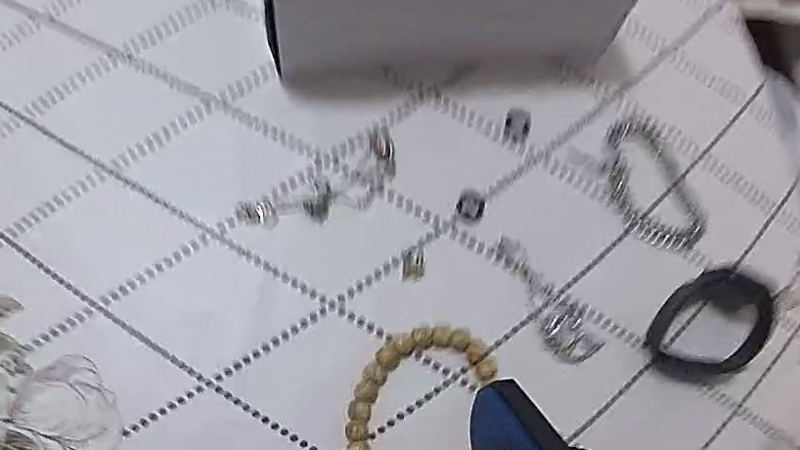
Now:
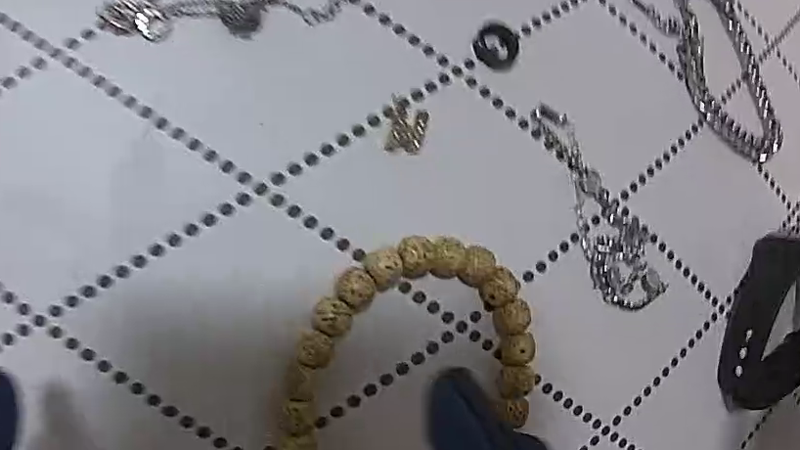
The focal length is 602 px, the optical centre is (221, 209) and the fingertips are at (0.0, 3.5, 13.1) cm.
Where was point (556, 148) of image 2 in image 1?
[513, 264]
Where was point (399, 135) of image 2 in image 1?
[410, 268]
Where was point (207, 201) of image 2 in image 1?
[303, 312]
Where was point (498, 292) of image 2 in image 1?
[474, 354]
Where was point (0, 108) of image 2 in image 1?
[181, 265]
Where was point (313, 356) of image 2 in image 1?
[365, 395]
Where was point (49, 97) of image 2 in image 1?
[209, 258]
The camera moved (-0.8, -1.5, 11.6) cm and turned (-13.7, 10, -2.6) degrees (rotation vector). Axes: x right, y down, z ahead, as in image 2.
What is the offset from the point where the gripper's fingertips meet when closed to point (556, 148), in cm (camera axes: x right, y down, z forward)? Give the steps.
Same point in image 1: (513, 264)
Lens distortion: significant, but it mostly cancels in the depth
Corrected for the turn = (513, 264) rotated by (13.7, -10, 2.6) degrees = (393, 130)
Disparity in x = 393 - 556 = -163 px
Pixels from centre = 393 - 221 = 172 px
Depth = (focal length * move right - pixels from centre * move ahead) / disparity = (602 * (-0.8) - 172 * 11.6) / (-163) = (-481.6 - 1995.2) / (-163) = -2476.8 / (-163) = 15.2 cm
Right of the camera: about 9.6 cm
Down from the camera: about -1.8 cm
From the fingertips = (right, down, depth) - fingertips = (9.6, -1.8, 15.2) - (0.0, 3.5, 13.1) = (9.6, -5.3, 2.1) cm
Between the fingers? no
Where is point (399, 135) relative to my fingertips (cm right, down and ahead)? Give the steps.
Same point in image 1: (410, 268)
Lens distortion: small
Corrected for the turn = (410, 268) rotated by (13.7, -10, 2.6) degrees = (300, 129)
Disparity in x = 300 - 399 = -99 px
Pixels from centre = 300 - 221 = 79 px
Depth = (focal length * move right - pixels from centre * move ahead) / disparity = (602 * (-0.8) - 79 * 11.6) / (-99) = (-481.6 - 916.4) / (-99) = -1398 / (-99) = 14.1 cm
Right of the camera = (x - centre x) * depth / focal length = (399 - 221) * 14.1 / 602 = 4.2 cm
Down from the camera = (y - centre y) * depth / focal length = (135 - 209) * 14.1 / 602 = -1.7 cm
From the fingertips = (right, down, depth) - fingertips = (4.2, -1.7, 14.1) - (0.0, 3.5, 13.1) = (4.2, -5.2, 1.0) cm
Between the fingers? no
